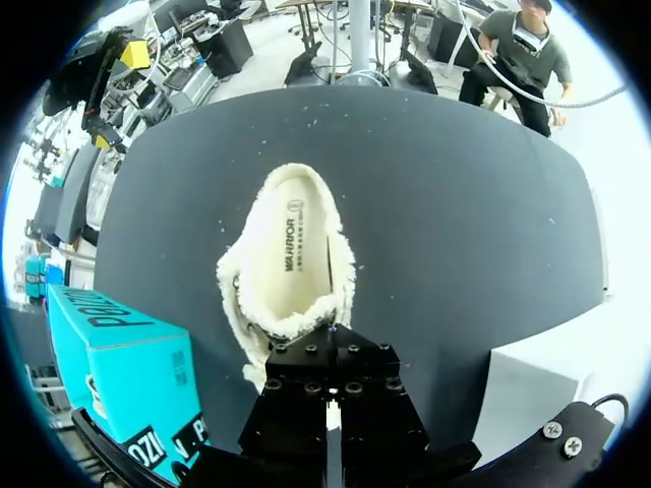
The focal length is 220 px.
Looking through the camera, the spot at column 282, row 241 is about 0.179 meters away.
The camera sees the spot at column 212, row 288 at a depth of 0.230 meters.
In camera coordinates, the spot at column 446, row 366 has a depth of 0.188 meters.
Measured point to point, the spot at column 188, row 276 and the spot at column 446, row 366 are 0.332 meters apart.
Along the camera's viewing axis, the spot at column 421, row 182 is 0.229 meters out.
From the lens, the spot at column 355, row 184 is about 0.236 meters away.
